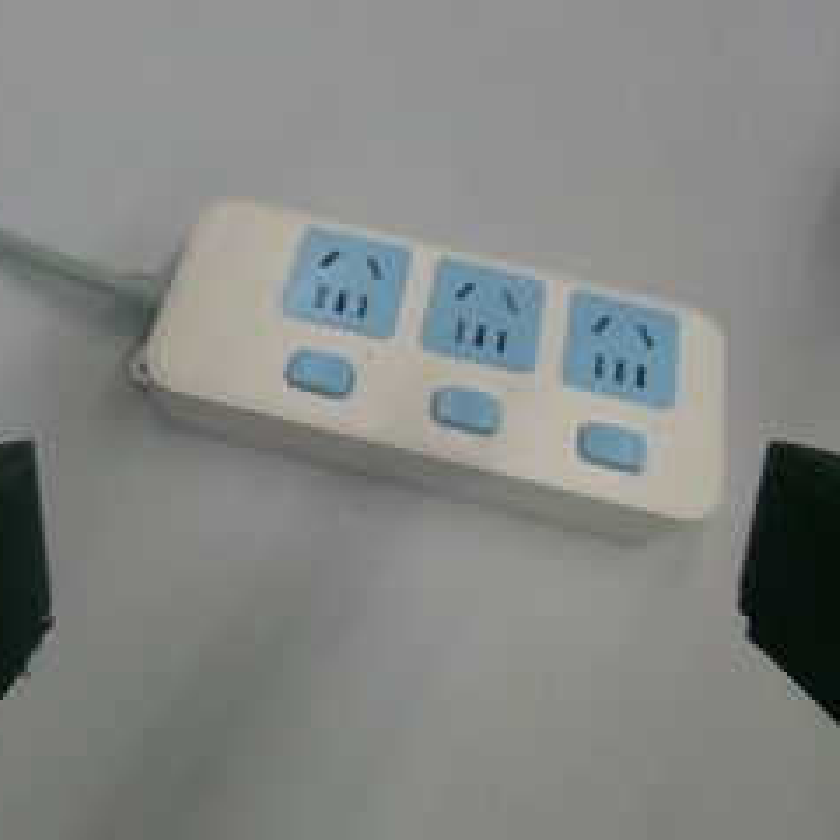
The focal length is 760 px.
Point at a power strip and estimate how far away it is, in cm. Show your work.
Position in the image: (404, 358)
Edges: (168, 301), (722, 439)
Span in the image = sqrt((722 - 168)**2 + (439 - 301)**2) = 571 px
Real span ~ 16.5 cm
Distance = focal length * real span / span in the image = 760 * 16.5 / 571 = 22.0 cm
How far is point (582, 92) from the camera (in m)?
0.305
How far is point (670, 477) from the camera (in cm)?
21.0
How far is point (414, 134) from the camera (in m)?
0.292
